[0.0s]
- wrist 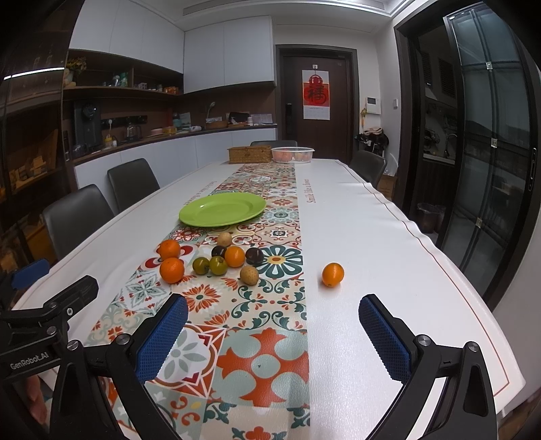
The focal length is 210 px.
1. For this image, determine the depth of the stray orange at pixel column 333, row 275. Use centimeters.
Around 26.7cm.
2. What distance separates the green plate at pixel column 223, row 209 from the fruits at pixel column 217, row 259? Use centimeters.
Roughly 25.9cm.
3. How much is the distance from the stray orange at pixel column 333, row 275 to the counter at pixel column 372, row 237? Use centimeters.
That's roughly 18.2cm.
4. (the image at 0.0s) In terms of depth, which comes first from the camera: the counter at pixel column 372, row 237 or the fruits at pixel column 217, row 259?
The fruits sits closer.
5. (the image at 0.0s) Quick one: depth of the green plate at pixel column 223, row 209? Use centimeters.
About 53.5cm from the camera.
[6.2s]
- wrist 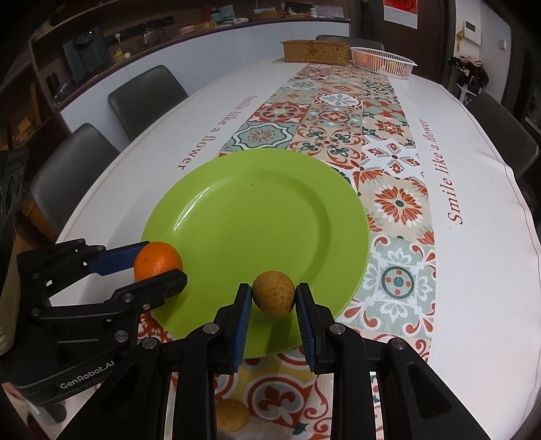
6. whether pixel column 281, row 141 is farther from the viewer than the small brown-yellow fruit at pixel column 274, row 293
Yes
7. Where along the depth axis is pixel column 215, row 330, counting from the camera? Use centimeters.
It's roughly 7.7cm from the lens.
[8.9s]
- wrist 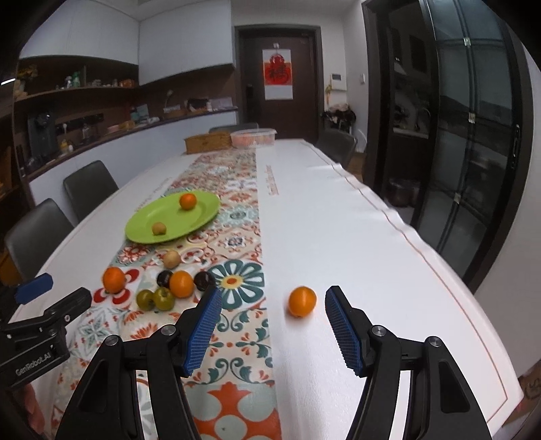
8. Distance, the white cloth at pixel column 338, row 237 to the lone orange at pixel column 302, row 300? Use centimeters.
roughly 16.9cm
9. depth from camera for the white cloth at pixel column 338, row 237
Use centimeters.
That's 34.4cm.
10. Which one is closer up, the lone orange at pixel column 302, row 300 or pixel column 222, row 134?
The lone orange at pixel column 302, row 300.
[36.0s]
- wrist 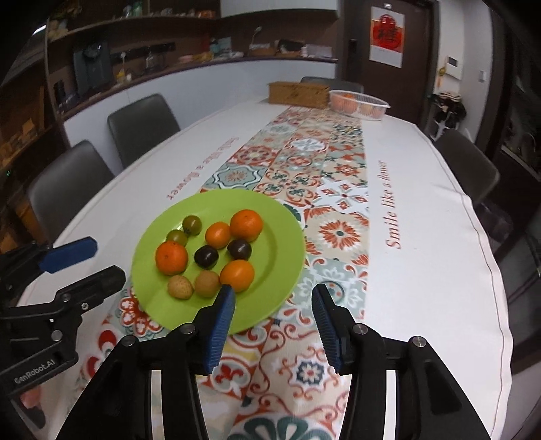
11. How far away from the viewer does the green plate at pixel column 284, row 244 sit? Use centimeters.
24.6cm or so.
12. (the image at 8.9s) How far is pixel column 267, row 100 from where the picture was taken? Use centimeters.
Looks like 211.5cm.
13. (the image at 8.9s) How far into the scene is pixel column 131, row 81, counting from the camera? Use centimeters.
That's 137.1cm.
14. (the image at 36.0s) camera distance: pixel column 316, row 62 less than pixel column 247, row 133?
No
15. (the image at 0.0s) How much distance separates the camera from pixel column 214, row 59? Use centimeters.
158.8cm or so.
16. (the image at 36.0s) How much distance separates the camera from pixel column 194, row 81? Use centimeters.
The camera is 108.1cm from pixel column 194, row 81.
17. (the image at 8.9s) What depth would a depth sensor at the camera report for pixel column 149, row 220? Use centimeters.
41.7cm.
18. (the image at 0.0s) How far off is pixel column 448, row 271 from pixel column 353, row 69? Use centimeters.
Around 259.7cm, point to point.
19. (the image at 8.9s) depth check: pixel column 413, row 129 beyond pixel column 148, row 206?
Yes
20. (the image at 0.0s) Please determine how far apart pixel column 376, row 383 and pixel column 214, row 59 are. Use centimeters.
Roughly 258.2cm.
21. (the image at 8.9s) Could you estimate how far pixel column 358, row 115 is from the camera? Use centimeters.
Its depth is about 179.7cm.
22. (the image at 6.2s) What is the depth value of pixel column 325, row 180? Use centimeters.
I'd estimate 20.1cm.
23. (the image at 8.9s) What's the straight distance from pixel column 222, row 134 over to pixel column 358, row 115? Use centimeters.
Around 155.1cm.
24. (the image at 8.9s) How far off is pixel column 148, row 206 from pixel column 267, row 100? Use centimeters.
Best guess: 226.4cm.
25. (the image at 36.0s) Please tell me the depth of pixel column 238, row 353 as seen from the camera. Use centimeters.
Maybe 17.6cm.
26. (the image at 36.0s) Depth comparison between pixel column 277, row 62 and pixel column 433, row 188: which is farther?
Pixel column 277, row 62.
